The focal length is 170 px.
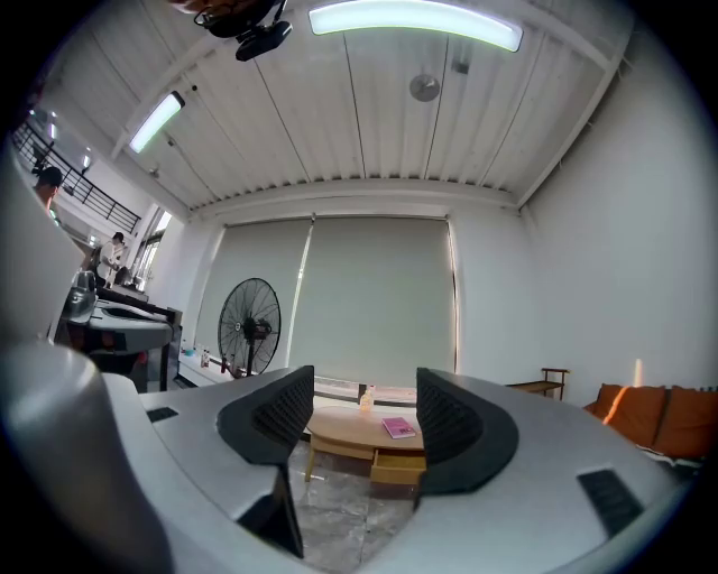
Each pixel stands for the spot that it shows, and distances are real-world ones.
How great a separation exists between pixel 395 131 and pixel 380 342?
2102mm

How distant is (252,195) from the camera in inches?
84.34

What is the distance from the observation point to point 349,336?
65.74 inches

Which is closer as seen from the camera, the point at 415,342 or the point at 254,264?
the point at 415,342

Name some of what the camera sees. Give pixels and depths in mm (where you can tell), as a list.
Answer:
- table [350, 432]: 888 mm
- open drawer [398, 470]

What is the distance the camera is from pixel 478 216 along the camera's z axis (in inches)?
67.63

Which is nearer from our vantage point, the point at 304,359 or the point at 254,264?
the point at 304,359

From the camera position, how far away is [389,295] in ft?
5.76

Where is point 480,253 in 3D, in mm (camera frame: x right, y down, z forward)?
(1259, -326, 1582)

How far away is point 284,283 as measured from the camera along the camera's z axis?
6.378ft

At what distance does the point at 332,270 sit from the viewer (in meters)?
1.91

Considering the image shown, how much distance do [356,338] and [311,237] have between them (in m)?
1.36

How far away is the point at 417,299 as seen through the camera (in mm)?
1713

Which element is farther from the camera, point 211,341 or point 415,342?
point 211,341

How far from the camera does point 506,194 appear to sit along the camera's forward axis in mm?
1669

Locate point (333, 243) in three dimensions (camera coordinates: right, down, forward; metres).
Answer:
(-0.345, -0.496, 2.022)

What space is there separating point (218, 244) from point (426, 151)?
10.957ft

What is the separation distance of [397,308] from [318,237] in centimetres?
131.2
